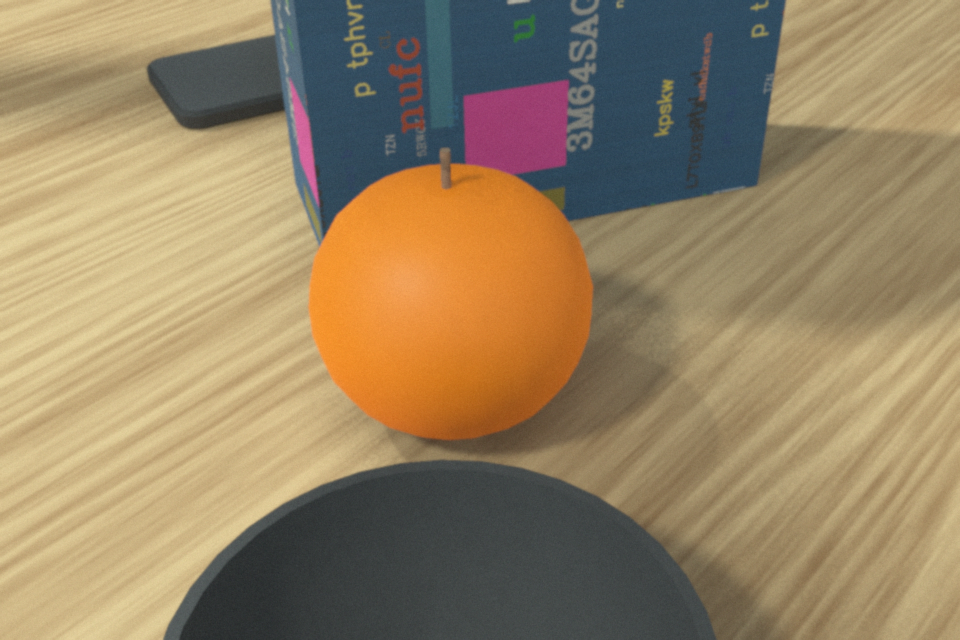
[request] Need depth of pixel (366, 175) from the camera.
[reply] 13.7 inches
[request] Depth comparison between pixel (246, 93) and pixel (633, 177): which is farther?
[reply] pixel (246, 93)
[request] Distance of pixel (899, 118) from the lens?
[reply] 17.6 inches
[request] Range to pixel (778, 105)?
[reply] 18.0 inches
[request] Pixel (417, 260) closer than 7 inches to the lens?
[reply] no
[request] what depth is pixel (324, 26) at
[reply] 12.4 inches
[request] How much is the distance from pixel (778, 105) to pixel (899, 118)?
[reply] 1.9 inches
